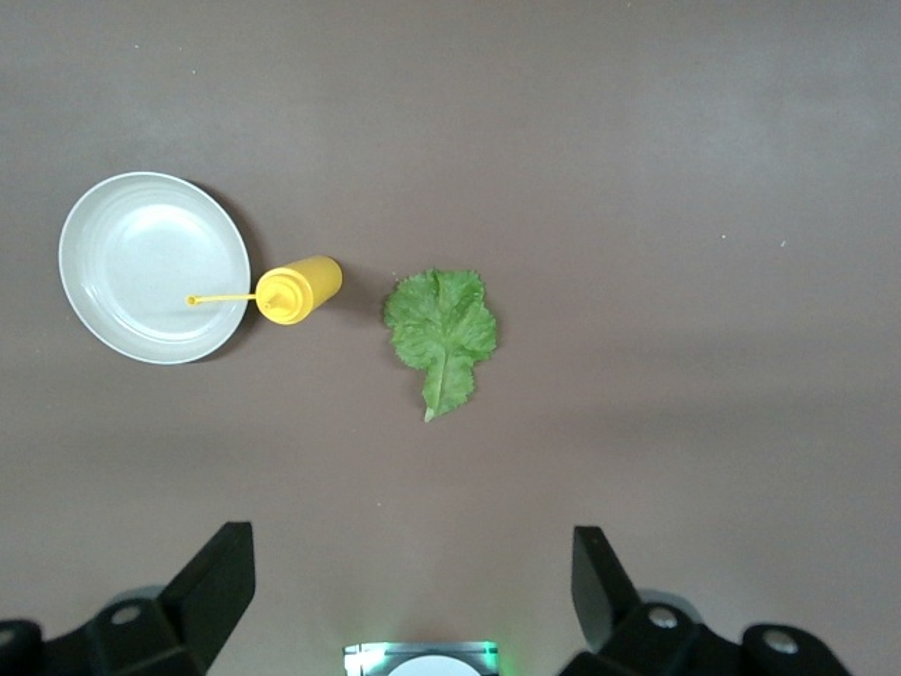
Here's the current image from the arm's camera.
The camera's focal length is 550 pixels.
Regardless of apparent size in the photo, which is smaller, the leaf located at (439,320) or the cream-white plate located at (148,240)?
The leaf
To bring the cream-white plate located at (148,240) to the leaf, should the robot move it toward the left or the right side of the image?
Right
